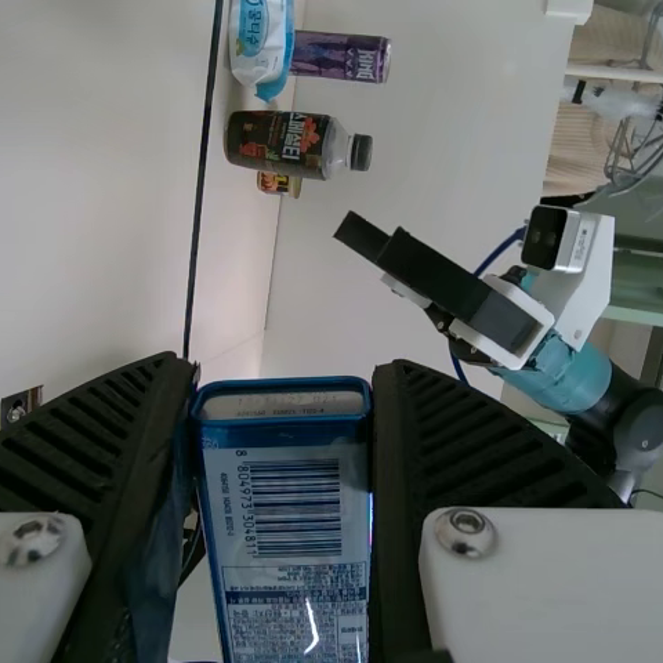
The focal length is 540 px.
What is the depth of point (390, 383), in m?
0.108
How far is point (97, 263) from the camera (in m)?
0.416
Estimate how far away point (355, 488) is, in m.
0.112
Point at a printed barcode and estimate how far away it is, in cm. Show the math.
Pixel: (296, 493)
Endpoints: (254, 510), (340, 507)
Span in pixels = sqrt((340 - 254)^2 + (510 - 507)^2) = 86 px
Real span ≈ 1.8 cm
Depth = focal length * real span / span in pixels = 540 * 1.8 / 86 = 11.3 cm
